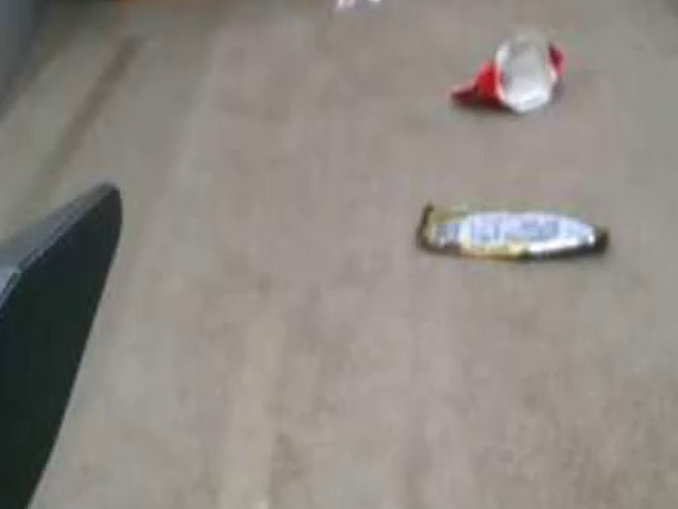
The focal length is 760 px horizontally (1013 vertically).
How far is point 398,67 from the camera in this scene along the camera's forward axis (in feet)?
3.98

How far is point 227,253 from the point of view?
2.875 feet

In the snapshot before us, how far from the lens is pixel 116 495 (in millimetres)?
635

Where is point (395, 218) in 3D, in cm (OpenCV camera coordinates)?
(6.7, -3.3, 89.3)

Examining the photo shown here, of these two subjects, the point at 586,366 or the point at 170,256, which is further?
the point at 170,256

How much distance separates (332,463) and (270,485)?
52 millimetres

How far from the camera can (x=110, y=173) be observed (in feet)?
3.45

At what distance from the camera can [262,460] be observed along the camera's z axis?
0.65 metres

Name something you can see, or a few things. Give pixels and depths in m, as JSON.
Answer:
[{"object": "black-gold wrapper", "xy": [512, 232], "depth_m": 0.826}, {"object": "red-white wrapper", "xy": [516, 76], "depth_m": 1.057}]

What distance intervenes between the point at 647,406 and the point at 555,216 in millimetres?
258

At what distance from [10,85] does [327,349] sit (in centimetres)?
85.9

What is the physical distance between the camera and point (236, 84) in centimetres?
122.6

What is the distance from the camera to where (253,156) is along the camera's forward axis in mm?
1042

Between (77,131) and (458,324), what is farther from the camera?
(77,131)

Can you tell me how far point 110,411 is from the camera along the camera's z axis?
2.328 ft

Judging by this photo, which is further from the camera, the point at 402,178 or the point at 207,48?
the point at 207,48

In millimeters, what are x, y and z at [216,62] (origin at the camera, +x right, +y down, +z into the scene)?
(-211, -249, 1302)

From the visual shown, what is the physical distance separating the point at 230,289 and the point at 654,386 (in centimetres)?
43.1
